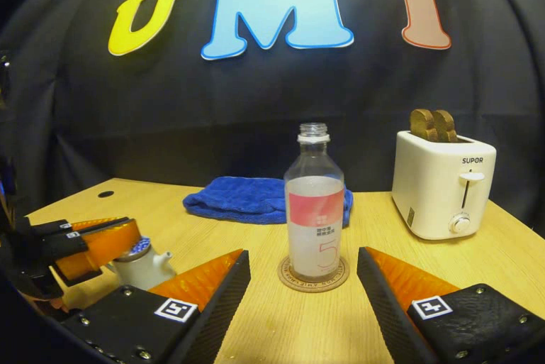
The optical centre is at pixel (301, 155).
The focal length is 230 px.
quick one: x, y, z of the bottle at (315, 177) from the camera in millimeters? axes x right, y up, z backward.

11, -20, -187

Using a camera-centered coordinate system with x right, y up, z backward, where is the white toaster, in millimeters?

178, -20, -242

